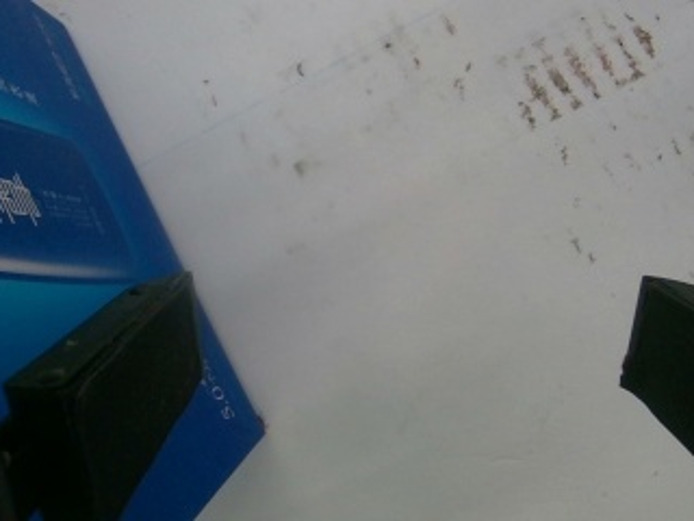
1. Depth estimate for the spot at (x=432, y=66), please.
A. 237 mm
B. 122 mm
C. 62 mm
A
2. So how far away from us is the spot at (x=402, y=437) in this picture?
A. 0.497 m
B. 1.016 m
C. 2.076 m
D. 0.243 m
D
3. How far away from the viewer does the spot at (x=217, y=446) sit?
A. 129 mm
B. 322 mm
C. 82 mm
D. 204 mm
D
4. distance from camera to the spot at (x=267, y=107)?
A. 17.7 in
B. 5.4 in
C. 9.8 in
C
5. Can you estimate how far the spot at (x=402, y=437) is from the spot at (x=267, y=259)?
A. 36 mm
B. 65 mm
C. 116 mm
C
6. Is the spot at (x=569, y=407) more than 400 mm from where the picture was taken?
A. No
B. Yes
A
